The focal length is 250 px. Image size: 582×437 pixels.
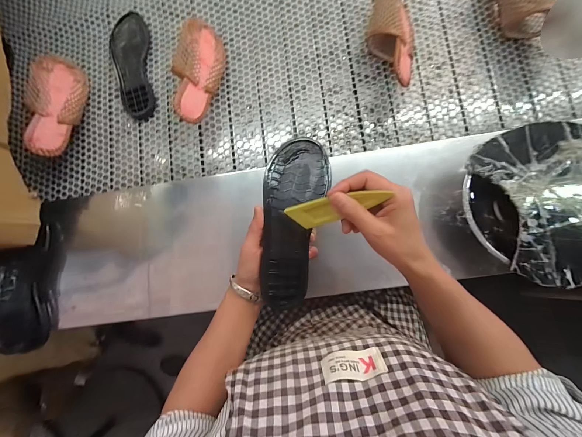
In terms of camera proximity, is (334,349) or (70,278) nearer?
(334,349)

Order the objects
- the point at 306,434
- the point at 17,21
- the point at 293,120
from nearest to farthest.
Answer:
the point at 306,434
the point at 293,120
the point at 17,21

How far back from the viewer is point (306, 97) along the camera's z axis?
1.704ft

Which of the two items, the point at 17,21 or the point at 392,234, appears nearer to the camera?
the point at 392,234

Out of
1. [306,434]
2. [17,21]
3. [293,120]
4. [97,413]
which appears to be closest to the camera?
[306,434]

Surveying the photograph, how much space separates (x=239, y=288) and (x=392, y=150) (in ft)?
1.24

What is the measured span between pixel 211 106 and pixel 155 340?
4.049 ft

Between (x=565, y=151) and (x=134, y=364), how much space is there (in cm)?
168.8

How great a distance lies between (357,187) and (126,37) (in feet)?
2.12

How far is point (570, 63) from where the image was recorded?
1.620 ft

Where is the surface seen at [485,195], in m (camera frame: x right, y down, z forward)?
(0.321, -0.038, 0.414)

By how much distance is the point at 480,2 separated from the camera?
52.0 centimetres

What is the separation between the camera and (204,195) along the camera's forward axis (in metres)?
0.84

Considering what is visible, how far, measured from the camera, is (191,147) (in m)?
0.52

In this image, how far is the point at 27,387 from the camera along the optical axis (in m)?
1.05

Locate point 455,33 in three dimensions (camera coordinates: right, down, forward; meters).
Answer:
(0.339, -0.380, 0.515)

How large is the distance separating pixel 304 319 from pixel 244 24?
633 mm

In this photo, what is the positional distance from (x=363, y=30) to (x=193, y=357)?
0.68m

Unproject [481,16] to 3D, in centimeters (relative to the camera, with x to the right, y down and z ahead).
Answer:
(39.2, -41.6, 51.6)

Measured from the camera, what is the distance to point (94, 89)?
1.829ft

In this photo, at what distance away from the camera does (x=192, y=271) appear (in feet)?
2.72

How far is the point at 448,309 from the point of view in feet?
0.95

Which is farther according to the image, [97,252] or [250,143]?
[97,252]
